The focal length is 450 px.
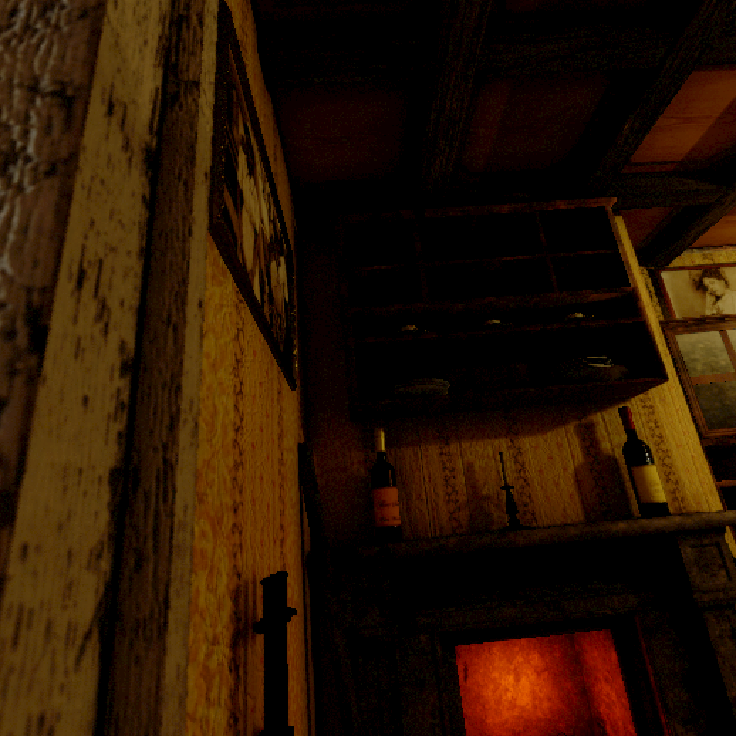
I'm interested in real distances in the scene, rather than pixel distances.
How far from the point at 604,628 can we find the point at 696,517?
60 cm

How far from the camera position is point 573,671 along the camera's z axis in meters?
2.26

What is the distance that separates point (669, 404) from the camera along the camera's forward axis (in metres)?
2.20

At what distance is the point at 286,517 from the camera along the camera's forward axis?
1381 millimetres

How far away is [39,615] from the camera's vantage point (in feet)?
1.01

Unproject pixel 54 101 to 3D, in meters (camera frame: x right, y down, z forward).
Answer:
(-0.29, -0.24, 0.41)

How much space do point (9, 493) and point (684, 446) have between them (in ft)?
8.27

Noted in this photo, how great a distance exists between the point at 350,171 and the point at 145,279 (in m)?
1.91

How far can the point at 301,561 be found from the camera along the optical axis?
164 centimetres

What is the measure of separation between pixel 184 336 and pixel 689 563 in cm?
212

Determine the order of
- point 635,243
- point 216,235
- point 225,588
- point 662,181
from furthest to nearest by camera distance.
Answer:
point 635,243, point 662,181, point 216,235, point 225,588

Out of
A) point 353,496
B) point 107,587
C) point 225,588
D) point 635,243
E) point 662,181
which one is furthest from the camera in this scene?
point 635,243

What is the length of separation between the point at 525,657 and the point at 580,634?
0.29m

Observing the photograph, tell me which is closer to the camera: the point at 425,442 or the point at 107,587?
the point at 107,587

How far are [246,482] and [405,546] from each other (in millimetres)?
1025

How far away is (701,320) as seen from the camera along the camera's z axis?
2.45 m

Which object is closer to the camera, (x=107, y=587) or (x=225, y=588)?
(x=107, y=587)

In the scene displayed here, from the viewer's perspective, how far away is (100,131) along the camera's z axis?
0.43 m

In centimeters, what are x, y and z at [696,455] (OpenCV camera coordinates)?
(153, 40, 212)

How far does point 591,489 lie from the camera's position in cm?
206

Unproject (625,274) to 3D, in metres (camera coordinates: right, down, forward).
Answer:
(1.20, -0.44, 2.10)

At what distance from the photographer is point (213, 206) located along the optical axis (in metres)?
0.79
